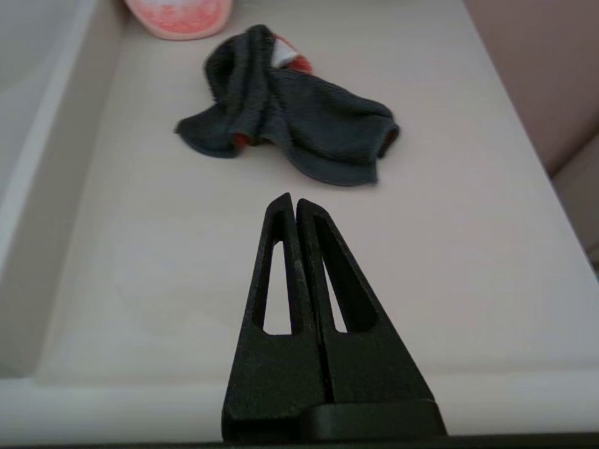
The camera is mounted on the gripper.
[request] For the point at (541,147) and the point at (178,360), whose distance to the camera is larger?
a) the point at (178,360) b) the point at (541,147)
[reply] b
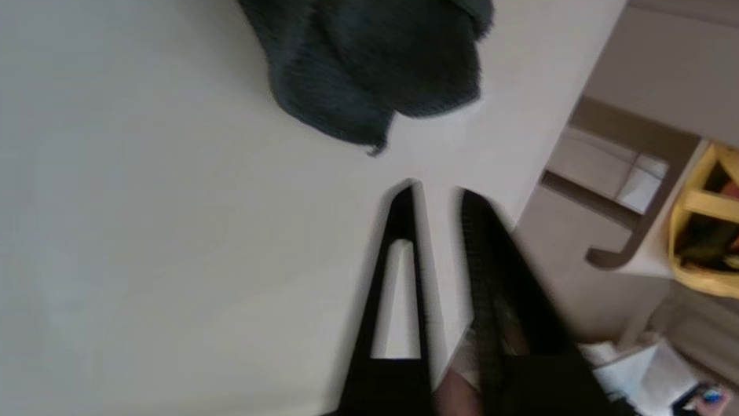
[request] For the towel at (373,40) and the point at (196,412), whose distance to the camera is larger?
a) the towel at (373,40) b) the point at (196,412)
[reply] b
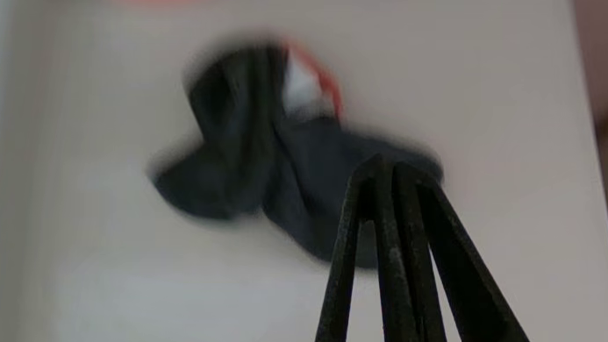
[request] For the point at (534,131) and the towel at (263,144), whose distance to the camera is larger?
a) the towel at (263,144) b) the point at (534,131)
[reply] b
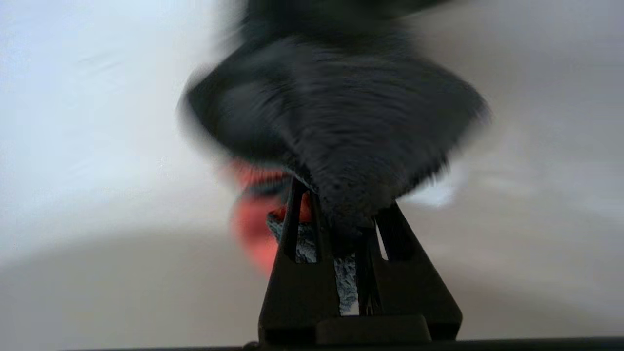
[request] For the point at (223,182) and the point at (433,299), whose distance to the camera is larger?
a) the point at (223,182) b) the point at (433,299)
[reply] a
